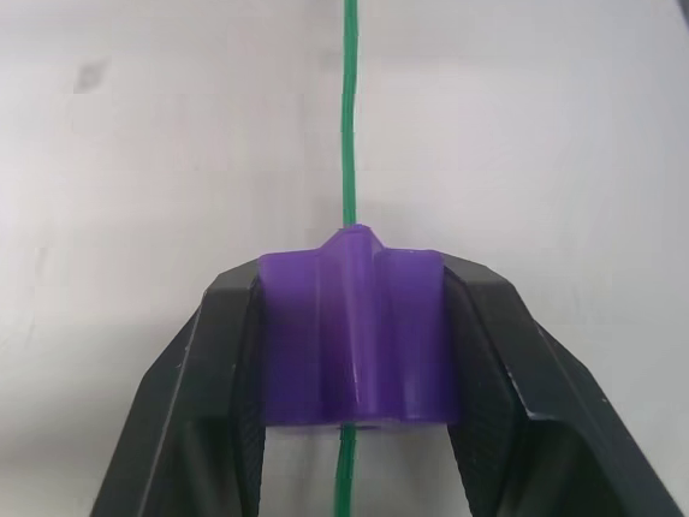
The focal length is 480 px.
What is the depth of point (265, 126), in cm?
12.9
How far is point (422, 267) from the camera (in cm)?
8.2
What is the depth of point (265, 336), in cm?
7.8
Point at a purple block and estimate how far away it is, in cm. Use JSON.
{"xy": [358, 339], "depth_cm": 7.1}
